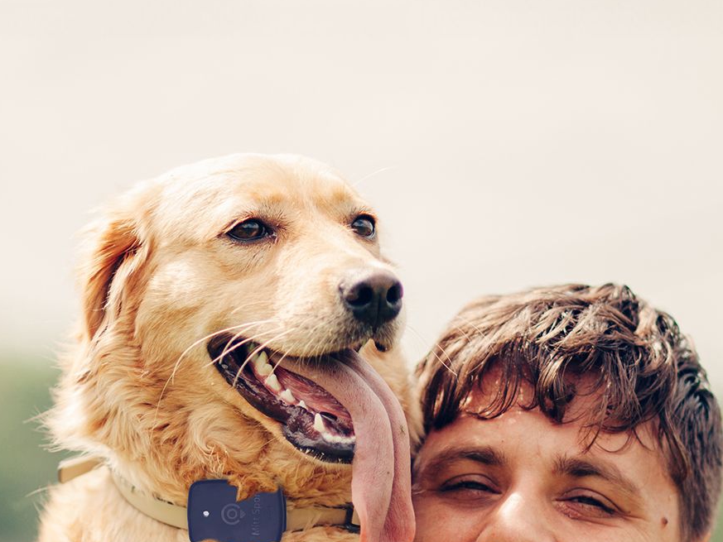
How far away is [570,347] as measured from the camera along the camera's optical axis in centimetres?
229

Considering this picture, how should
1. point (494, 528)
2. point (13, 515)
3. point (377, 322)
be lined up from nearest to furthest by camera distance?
point (494, 528)
point (377, 322)
point (13, 515)

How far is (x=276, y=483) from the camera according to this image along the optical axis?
8.44 ft

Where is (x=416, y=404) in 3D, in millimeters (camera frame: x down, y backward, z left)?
(279, -2643, -113)

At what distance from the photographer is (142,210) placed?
9.47ft

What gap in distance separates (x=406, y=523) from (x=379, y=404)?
259mm

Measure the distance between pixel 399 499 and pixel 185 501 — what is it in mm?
490

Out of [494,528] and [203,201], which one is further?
[203,201]

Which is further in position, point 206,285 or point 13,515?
point 13,515

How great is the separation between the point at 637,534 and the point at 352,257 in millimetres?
843

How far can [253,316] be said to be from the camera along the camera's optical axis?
2.66 metres

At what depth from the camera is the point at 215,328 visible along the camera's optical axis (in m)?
2.68

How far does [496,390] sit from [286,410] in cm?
44

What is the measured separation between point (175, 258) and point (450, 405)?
0.72m

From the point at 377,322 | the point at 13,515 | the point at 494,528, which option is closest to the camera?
the point at 494,528

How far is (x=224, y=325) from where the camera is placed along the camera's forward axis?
2.68 meters

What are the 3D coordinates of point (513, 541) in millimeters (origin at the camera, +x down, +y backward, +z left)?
(463, -2150, -260)

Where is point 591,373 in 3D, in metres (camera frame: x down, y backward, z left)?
(0.19, -2.30, -0.41)

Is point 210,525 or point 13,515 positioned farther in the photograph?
point 13,515

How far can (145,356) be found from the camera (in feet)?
8.89

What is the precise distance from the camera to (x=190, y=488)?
2.53 m

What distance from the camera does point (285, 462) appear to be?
256 cm

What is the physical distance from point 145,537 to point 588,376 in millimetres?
934
